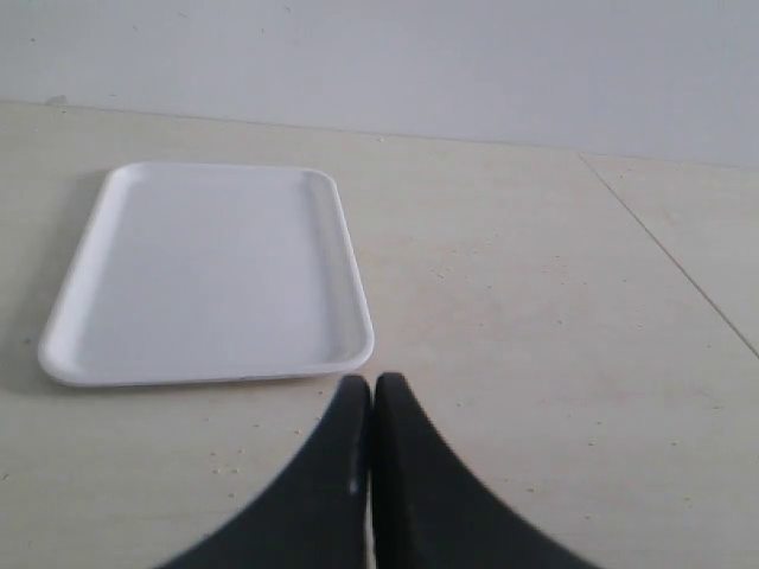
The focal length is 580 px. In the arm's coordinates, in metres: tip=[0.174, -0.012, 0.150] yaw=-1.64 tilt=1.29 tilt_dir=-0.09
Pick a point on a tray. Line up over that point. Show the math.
Tray: pixel (209, 273)
Where the gripper would land: below the image
Offset right in the image ≈ -0.105 m
Offset up in the image ≈ 0.269 m
Image right, in the arm's axes = (cos(yaw), sin(yaw)) = (cos(-1.64), sin(-1.64)) = (-0.069, -0.998)
Image up, in the arm's axes = (-sin(yaw), cos(yaw)) = (0.998, -0.069)
Move = offset right · image right + offset up · image up = -0.105 · (-0.069, -0.998) + 0.269 · (0.998, -0.069) = (0.276, 0.086) m
New position = tip + move = (0.174, -0.012) + (0.276, 0.086) = (0.450, 0.074) m
Distance to move = √(0.276² + 0.086²) = 0.289 m
Lined up before moving (within 0.02 m)? 0.289 ≥ 0.02, so no
